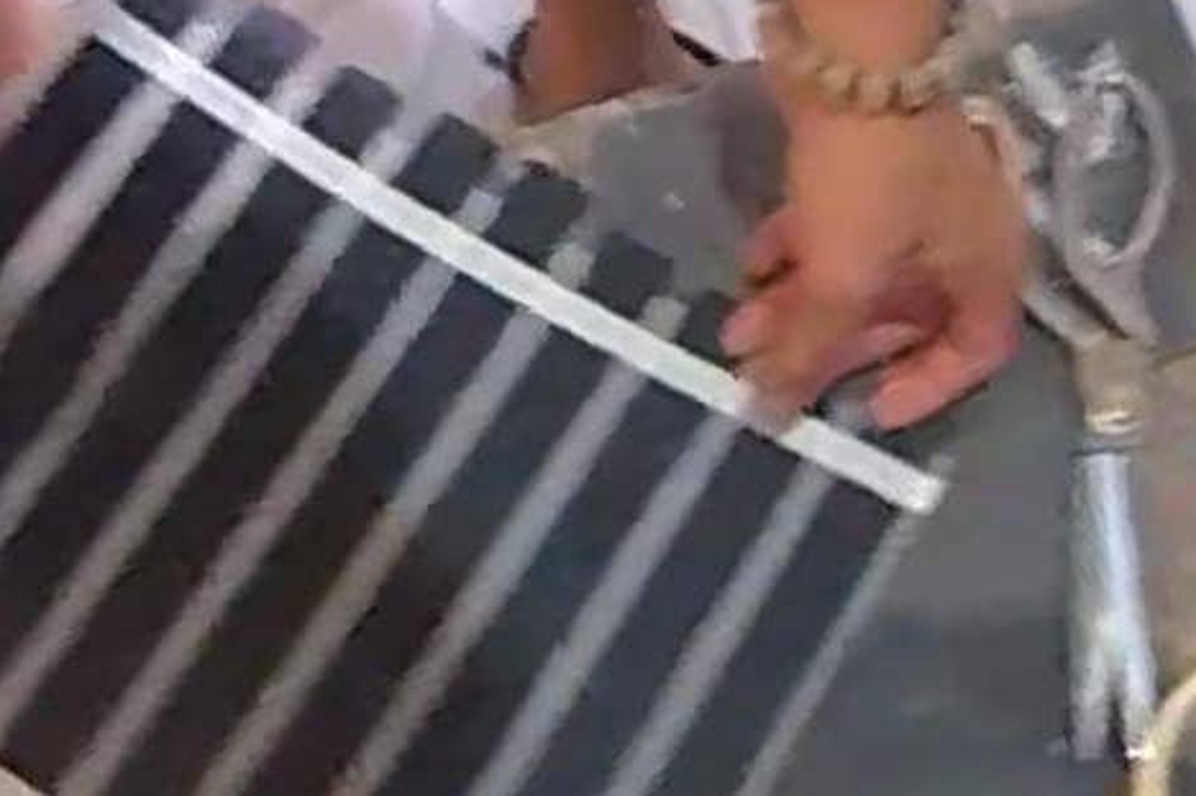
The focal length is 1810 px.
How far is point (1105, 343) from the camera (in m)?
0.585
